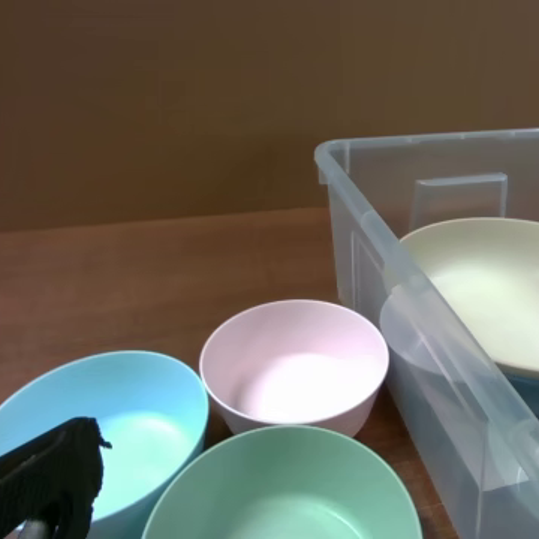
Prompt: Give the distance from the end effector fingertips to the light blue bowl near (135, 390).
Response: 0.259 meters.

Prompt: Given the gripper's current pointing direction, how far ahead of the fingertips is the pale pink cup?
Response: 0.223 meters.

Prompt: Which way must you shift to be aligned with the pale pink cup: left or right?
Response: Left.

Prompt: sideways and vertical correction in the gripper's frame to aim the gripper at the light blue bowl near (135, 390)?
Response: 0.131 meters left / 0.135 meters down.

